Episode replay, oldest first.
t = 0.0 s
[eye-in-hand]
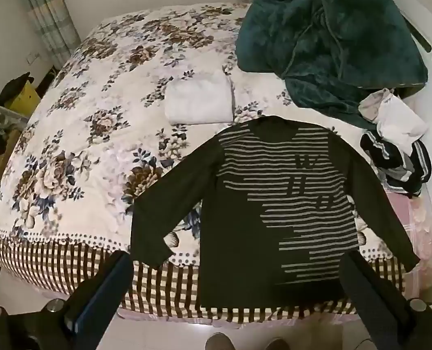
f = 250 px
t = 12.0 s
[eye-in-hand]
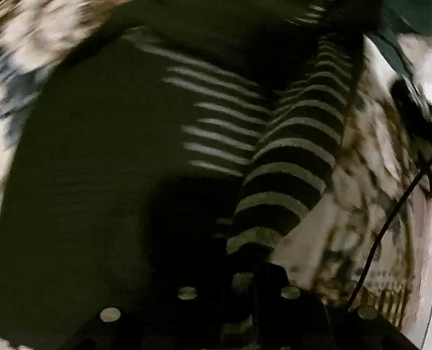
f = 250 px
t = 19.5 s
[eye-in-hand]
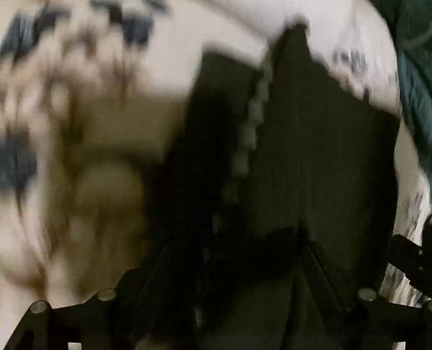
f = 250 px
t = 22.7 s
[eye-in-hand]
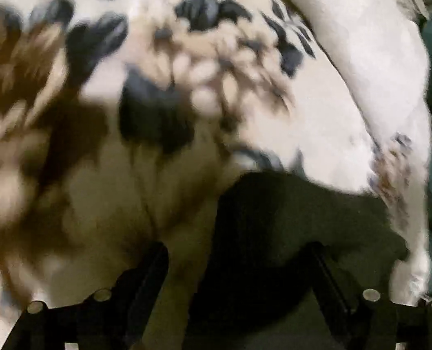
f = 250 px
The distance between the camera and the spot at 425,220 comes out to 43.0 centimeters.
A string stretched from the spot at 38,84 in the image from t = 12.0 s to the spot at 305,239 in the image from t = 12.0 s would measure 38.9 centimeters.
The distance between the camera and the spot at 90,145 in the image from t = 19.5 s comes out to 14.9 centimeters.
